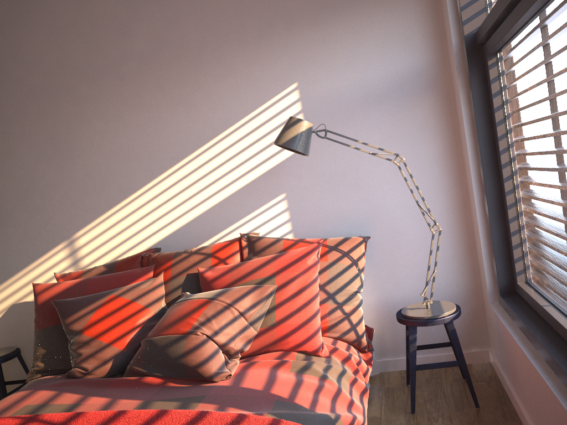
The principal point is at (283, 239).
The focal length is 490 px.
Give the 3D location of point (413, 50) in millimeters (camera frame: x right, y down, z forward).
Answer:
(742, -1083, 2802)

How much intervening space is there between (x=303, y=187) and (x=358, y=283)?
71 centimetres

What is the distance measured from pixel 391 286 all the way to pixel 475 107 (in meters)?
1.14

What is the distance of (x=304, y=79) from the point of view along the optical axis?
9.68ft

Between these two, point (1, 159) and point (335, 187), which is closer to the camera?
point (335, 187)

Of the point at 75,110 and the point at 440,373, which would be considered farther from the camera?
the point at 75,110

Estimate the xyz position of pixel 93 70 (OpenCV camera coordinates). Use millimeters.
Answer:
(-1244, -1112, 3216)

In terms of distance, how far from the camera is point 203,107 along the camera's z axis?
3102 mm

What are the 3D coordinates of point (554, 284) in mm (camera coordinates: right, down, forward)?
(1151, 192, 2082)

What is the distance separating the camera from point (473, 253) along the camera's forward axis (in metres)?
2.90

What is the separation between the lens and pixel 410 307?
2667 mm

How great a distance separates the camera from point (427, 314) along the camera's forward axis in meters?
2.50

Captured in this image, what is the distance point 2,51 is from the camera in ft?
10.9

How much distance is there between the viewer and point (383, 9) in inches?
110

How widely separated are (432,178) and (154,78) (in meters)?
1.85

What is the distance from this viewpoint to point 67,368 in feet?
8.66

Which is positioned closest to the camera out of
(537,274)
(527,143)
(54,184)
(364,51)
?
(527,143)

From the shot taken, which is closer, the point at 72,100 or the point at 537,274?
the point at 537,274

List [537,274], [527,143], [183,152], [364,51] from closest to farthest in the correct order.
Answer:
1. [527,143]
2. [537,274]
3. [364,51]
4. [183,152]

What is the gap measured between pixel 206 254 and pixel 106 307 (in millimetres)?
642

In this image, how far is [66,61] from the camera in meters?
3.24

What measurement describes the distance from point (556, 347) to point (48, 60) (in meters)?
3.37

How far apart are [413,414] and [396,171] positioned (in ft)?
4.47
